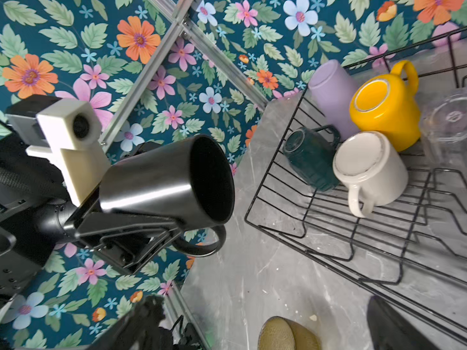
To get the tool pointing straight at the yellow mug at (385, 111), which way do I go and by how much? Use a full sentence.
In the plane at right angles to the fingers, the tool must move to align with the yellow mug at (385, 111) by 6.9 inches right and 1.5 inches up.
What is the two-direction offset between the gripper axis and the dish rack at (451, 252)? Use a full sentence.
The in-plane displacement from the gripper axis to the dish rack at (451, 252) amounts to 9.7 inches right and 4.3 inches down.
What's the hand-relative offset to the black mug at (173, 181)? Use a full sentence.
Relative to the jaws and in their own frame, the black mug at (173, 181) is 2.5 inches left, 0.5 inches up and 3.5 inches forward.
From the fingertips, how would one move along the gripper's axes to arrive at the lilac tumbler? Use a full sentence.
Reaching the lilac tumbler means the fingers travel 5.2 inches right, 2.3 inches up and 13.3 inches forward.
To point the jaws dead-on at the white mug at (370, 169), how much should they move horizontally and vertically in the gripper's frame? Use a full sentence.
Aligning the claw with the white mug at (370, 169) in the tool frame takes 5.9 inches right and 1.0 inches down.
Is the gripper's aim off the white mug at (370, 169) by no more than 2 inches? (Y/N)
N
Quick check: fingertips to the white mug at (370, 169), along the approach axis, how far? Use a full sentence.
Along where the gripper points, the separation between its tips and the white mug at (370, 169) is 7.9 inches.
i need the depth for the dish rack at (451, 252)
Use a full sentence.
In camera coordinates, the dish rack has a depth of 10.7 inches.
